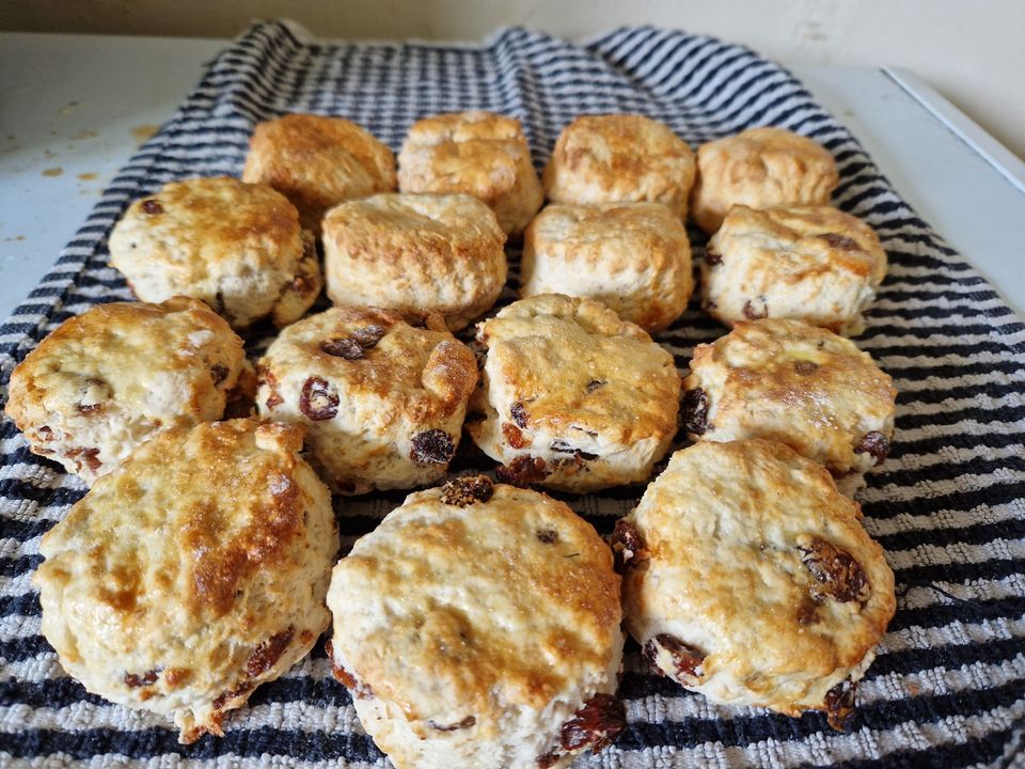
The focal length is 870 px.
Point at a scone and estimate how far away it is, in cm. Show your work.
Location: (190, 570)
Edges: (88, 689), (299, 429)
Size in pixels = sqrt((299 - 88)^2 + (689 - 429)^2) = 335 px
True size: about 6.9 cm
Depth = focal length * true size / size in pixels = 870 * 6.9 / 335 = 17.9 cm
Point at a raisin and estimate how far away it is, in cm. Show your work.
Location: (834, 571)
Edges: (799, 544), (865, 600)
Size in pixels = sqrt((865 - 799)^2 + (600 - 544)^2) = 87 px
True size: about 1.9 cm
Depth = focal length * true size / size in pixels = 870 * 1.9 / 87 = 19.0 cm
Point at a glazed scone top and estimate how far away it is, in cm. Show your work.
Location: (477, 606)
Edges: (336, 616), (618, 593)
Size in pixels = sqrt((618 - 336)^2 + (616 - 593)^2) = 283 px
True size: about 5.7 cm
Depth = focal length * true size / size in pixels = 870 * 5.7 / 283 = 17.5 cm
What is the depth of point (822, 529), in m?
0.194
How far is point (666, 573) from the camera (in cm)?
18.6
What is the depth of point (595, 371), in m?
0.221
